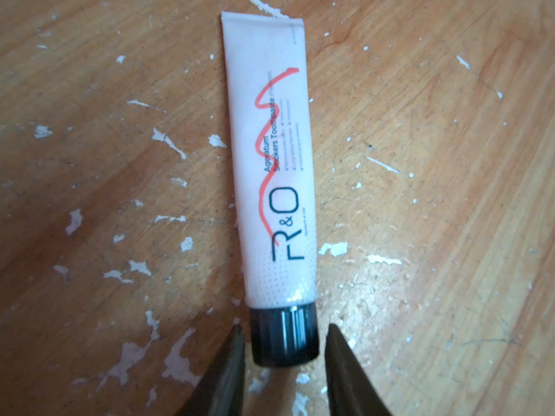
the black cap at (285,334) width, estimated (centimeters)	2.7
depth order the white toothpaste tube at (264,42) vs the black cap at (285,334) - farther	white toothpaste tube
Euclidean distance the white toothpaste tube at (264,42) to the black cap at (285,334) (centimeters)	13.0
